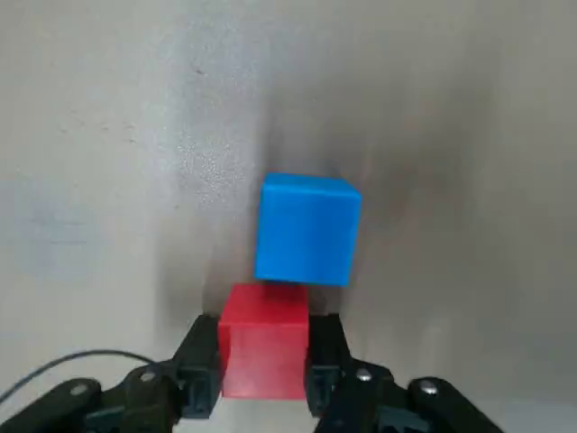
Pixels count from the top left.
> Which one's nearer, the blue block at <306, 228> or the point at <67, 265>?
blue block at <306, 228>
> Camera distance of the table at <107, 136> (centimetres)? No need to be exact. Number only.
15
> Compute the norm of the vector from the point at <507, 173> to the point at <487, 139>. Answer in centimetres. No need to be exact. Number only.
2
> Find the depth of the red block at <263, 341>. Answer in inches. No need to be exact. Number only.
5
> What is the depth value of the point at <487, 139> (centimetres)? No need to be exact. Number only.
15
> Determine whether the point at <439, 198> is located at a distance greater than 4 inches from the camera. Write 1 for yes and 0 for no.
1
